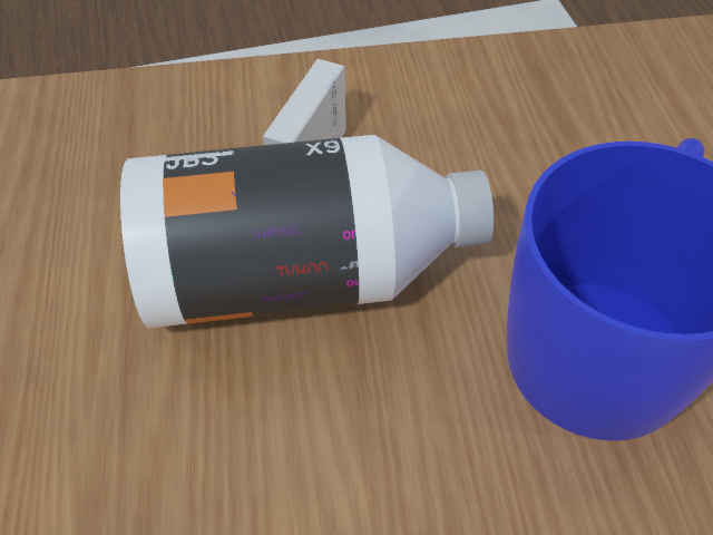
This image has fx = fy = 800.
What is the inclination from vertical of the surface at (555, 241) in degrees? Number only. 5
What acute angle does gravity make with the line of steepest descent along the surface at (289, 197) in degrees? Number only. 68
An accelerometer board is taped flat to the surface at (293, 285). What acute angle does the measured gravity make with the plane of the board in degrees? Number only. 10
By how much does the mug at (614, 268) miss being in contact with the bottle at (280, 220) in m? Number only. 0.016
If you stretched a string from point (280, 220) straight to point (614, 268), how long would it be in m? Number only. 0.141
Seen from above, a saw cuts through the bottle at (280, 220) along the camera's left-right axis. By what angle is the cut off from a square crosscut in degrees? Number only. 83
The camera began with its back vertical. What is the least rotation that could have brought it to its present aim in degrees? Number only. 53
